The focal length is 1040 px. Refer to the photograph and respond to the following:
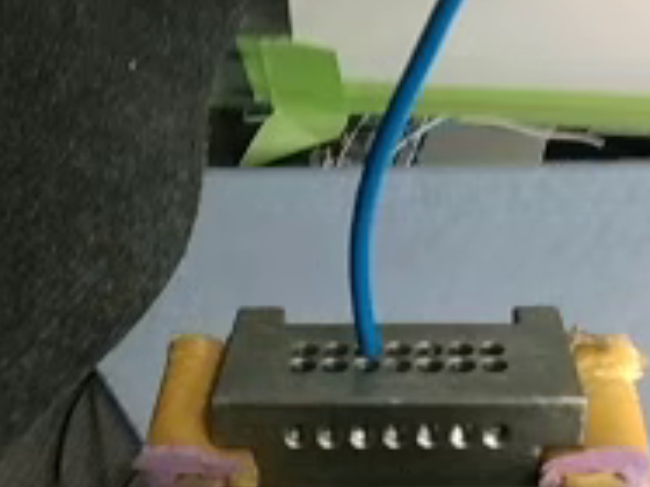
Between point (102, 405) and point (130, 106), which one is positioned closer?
point (130, 106)

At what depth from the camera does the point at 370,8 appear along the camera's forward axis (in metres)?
0.565

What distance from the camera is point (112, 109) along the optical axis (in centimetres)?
43.1

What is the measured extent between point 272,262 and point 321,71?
5.13 inches

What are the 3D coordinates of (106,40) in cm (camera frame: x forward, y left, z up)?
(44.6, 9.2, 8.6)

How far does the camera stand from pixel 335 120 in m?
0.632

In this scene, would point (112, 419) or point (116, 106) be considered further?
point (112, 419)

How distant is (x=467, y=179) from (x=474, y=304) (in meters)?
0.100

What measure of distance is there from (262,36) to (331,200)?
0.104 metres

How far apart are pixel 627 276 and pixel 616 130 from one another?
91 millimetres

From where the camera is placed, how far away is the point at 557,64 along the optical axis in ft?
1.767

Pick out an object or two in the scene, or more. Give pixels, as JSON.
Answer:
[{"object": "blue cable", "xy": [384, 144]}, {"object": "grey metal connector", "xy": [394, 391]}]

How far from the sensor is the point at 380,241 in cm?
62.6

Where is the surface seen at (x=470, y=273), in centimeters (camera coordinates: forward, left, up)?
(62.3, -8.8, -1.8)

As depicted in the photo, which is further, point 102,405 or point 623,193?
point 102,405

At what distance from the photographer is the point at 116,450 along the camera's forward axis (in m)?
0.860

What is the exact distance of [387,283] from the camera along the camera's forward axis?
0.649 meters

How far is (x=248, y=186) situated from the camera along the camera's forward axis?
627 millimetres
